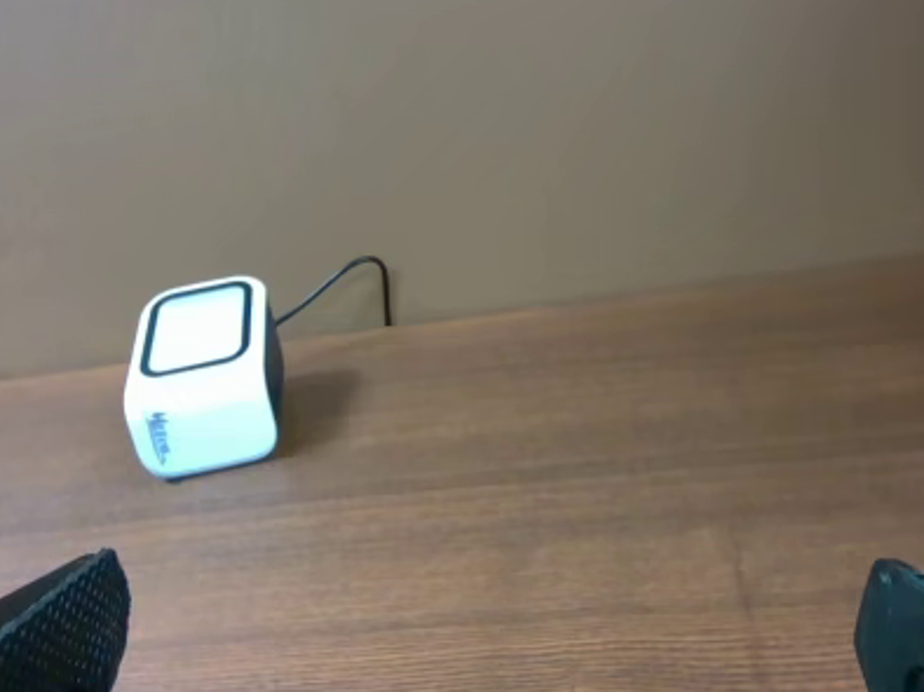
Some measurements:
> left or right of the gripper, the small white box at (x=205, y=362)?
That's left.
> How far forward until the jaws are level with the small white box, in cm? A rough figure will do.
The small white box is 36 centimetres ahead.
